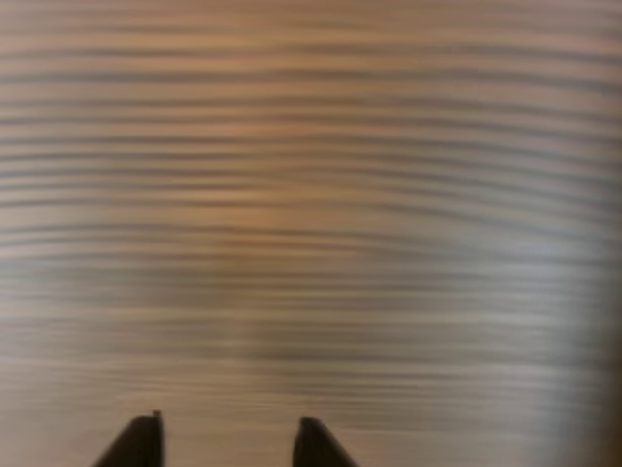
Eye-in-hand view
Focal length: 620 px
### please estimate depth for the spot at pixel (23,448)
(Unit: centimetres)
I'd say 12.8 centimetres.

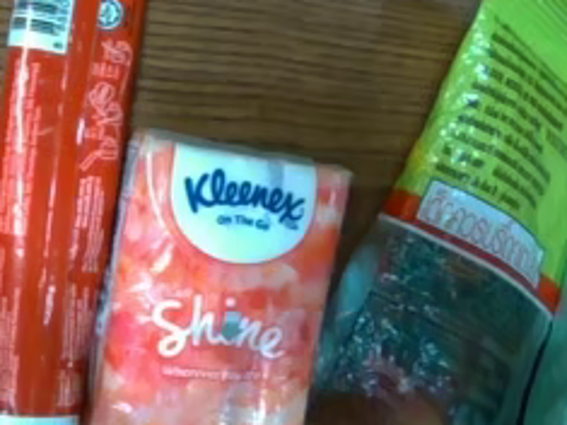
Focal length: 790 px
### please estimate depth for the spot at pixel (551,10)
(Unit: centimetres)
I'd say 21.8 centimetres.

